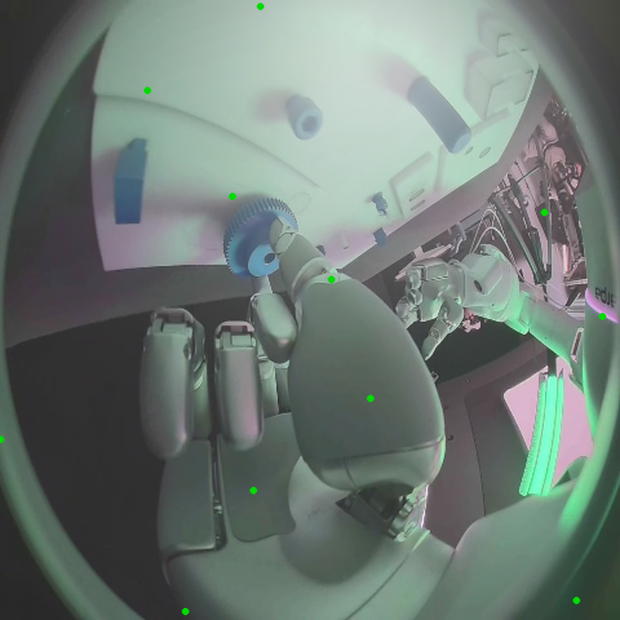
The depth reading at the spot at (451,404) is 1739 mm.
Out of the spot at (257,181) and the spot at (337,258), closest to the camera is the spot at (257,181).
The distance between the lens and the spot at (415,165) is 133 mm.
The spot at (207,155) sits 68 mm from the camera.
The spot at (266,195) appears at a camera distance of 116 mm.
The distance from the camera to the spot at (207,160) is 71 mm.
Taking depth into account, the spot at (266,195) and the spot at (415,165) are 150 mm apart.
